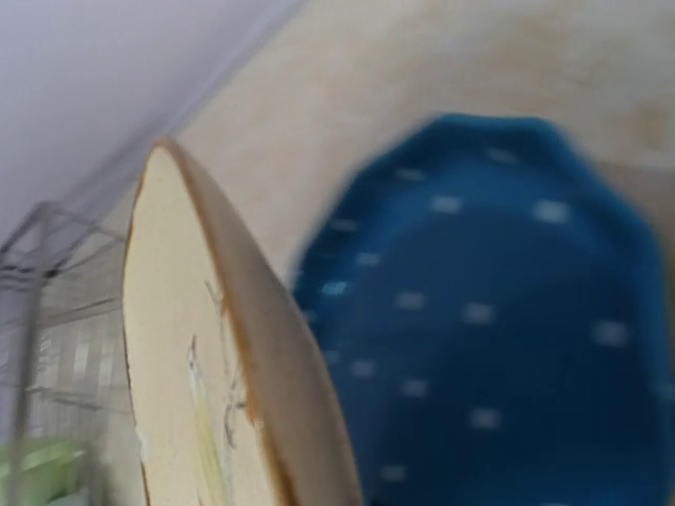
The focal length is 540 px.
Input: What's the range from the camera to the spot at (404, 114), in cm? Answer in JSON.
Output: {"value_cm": 29.1}
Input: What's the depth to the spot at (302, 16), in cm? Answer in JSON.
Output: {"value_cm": 40.3}
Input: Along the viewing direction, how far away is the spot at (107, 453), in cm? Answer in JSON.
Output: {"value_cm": 52.9}
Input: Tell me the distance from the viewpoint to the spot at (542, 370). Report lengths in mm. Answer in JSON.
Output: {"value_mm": 148}
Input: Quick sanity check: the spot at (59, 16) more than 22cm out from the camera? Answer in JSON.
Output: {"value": true}
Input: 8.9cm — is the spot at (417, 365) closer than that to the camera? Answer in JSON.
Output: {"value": false}
